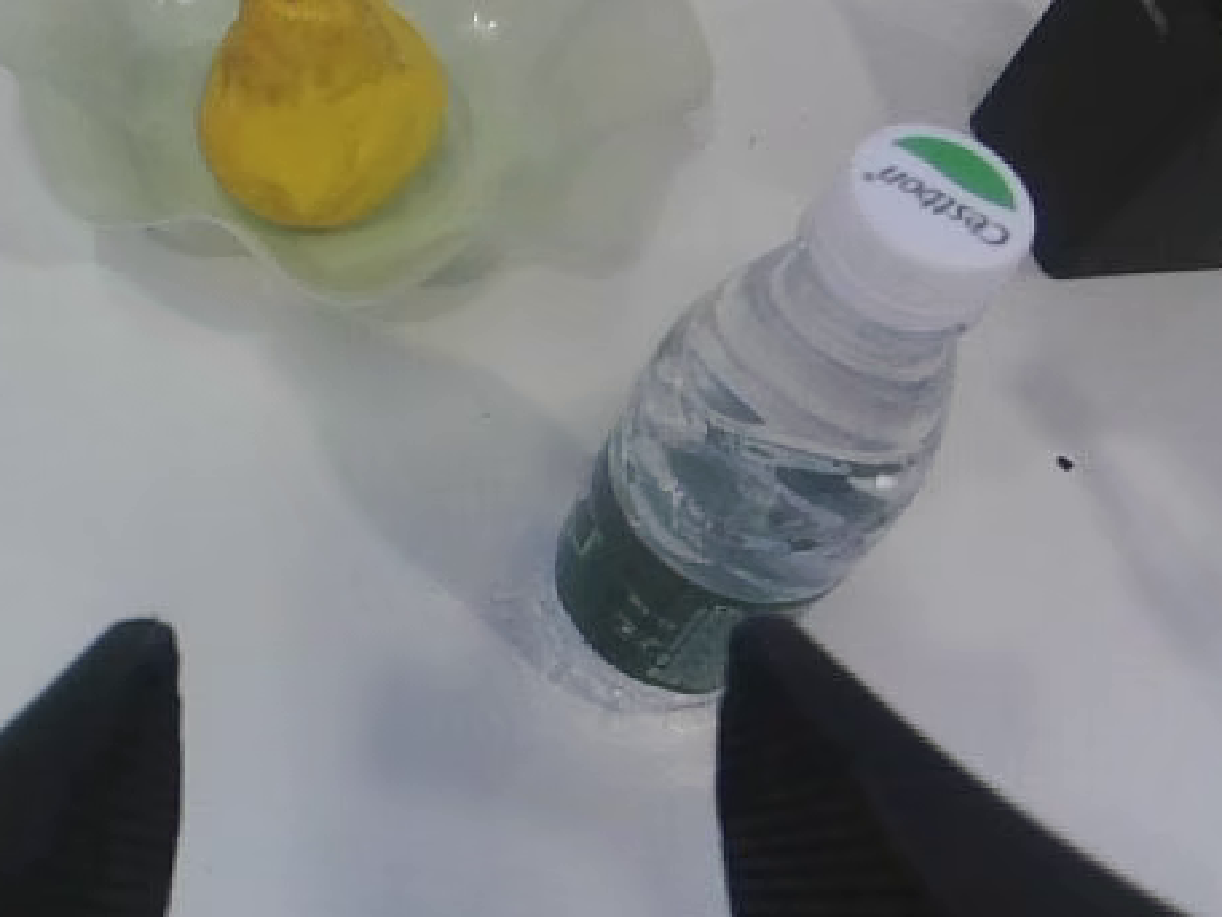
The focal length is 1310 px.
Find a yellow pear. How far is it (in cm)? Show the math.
Location: (328, 92)
Opposite edges: (242, 201), (386, 4)
Size in the image = √((386 − 242)² + (201 − 4)²) = 244 px
Actual size ≈ 6.9 cm
Distance = focal length × actual size / size in the image = 1310 × 6.9 / 244 = 37.0 cm
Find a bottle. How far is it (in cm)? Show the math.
Location: (775, 441)
Opposite edges: (681, 317), (914, 493)
Size in the image = √((914 − 681)² + (493 − 317)²) = 292 px
Actual size ≈ 5.6 cm
Distance = focal length × actual size / size in the image = 1310 × 5.6 / 292 = 25.1 cm
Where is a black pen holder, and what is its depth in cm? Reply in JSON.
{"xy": [1137, 127], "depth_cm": 39.7}
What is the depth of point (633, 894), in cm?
31.6
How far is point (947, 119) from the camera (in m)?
0.48
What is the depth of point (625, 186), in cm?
38.7
